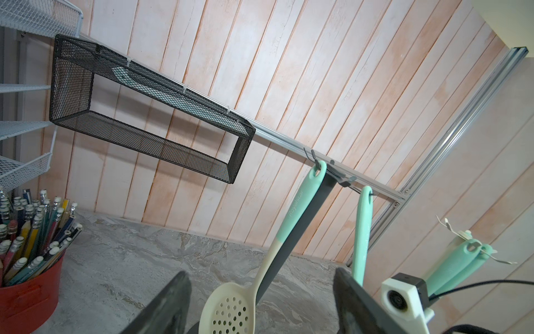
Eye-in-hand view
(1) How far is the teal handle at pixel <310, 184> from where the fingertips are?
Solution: It measures 129 millimetres.
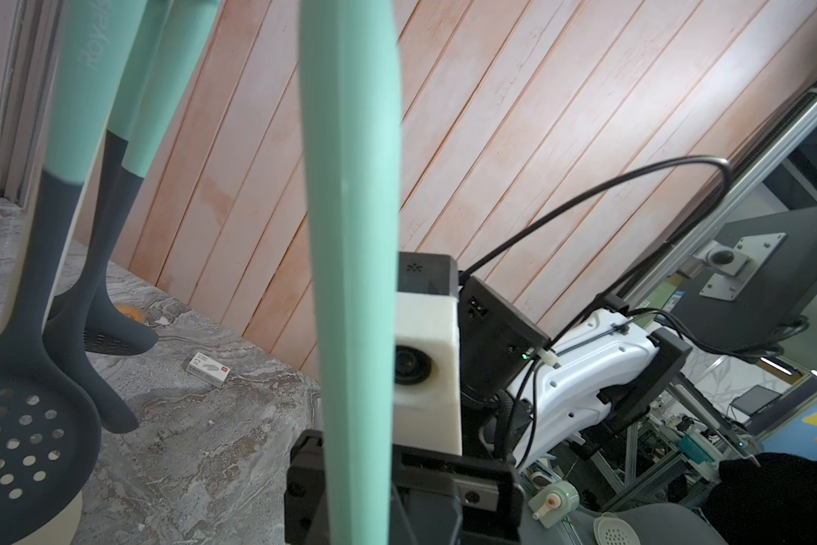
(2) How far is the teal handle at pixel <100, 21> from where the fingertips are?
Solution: It measures 177 millimetres.
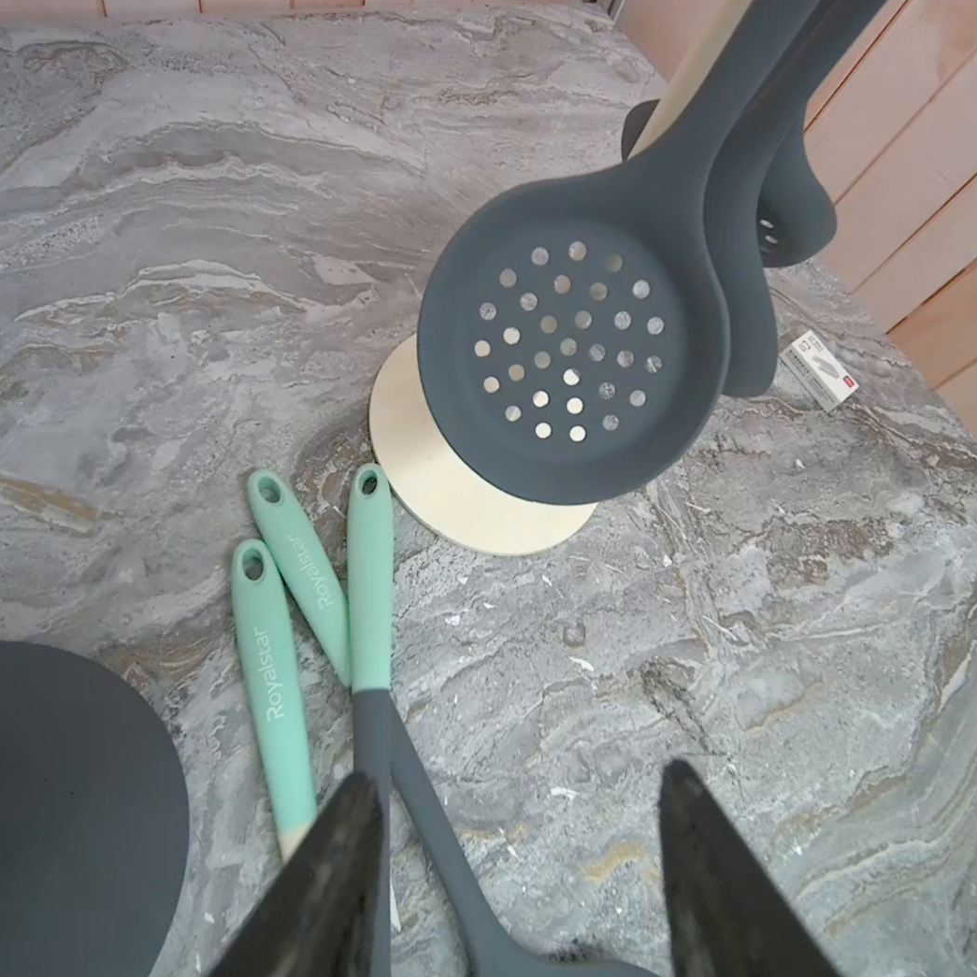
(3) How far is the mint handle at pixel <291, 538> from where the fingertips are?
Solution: It measures 208 millimetres.
